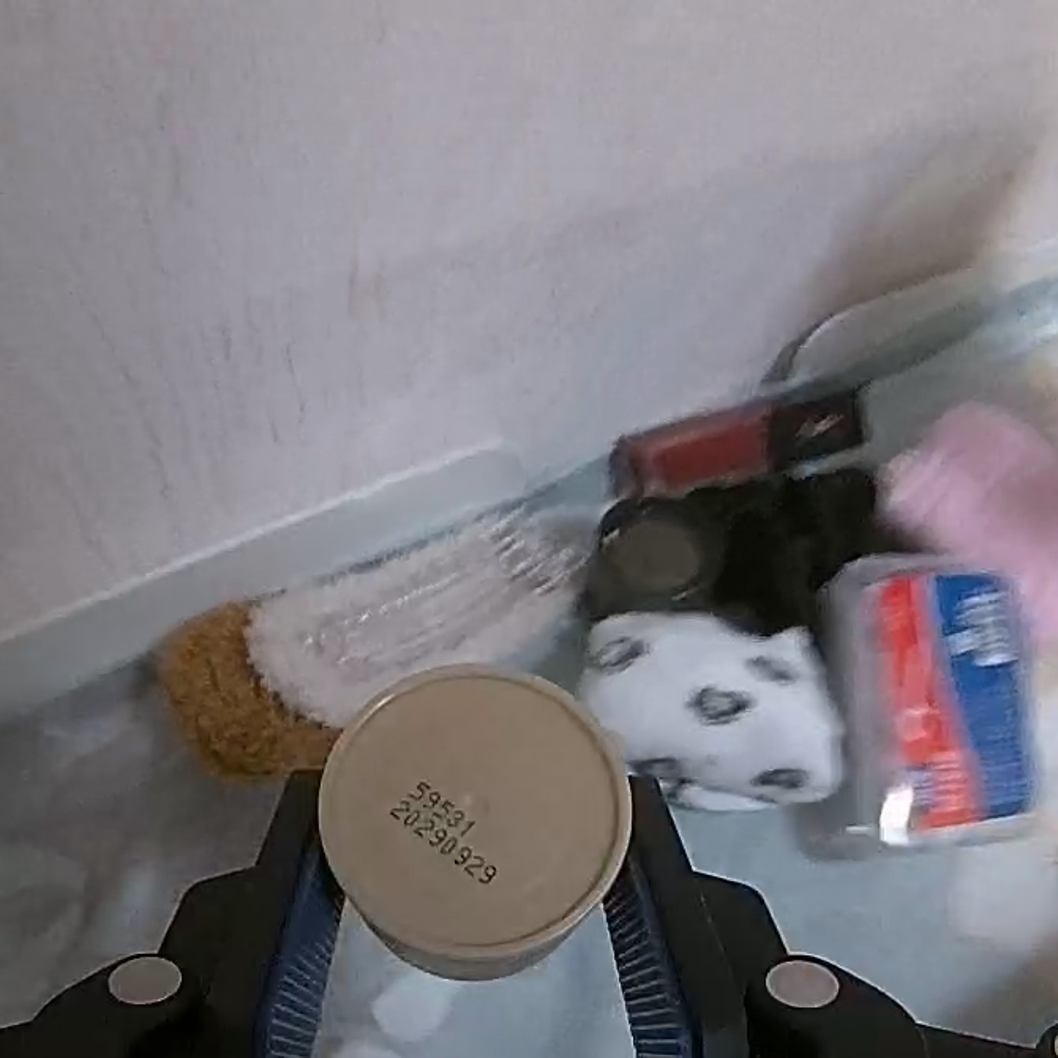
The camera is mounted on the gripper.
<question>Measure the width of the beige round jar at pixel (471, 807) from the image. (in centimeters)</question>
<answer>I'd say 3.3 cm.</answer>
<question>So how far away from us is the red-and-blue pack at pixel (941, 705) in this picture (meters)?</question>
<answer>It's roughly 0.231 m from the lens.</answer>
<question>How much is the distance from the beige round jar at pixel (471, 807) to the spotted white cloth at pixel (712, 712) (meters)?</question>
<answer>I'd say 0.138 m.</answer>
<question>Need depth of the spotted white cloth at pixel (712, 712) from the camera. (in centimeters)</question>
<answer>It's 22.6 cm away.</answer>
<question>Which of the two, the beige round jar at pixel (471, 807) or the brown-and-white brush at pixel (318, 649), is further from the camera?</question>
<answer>It would be the brown-and-white brush.</answer>
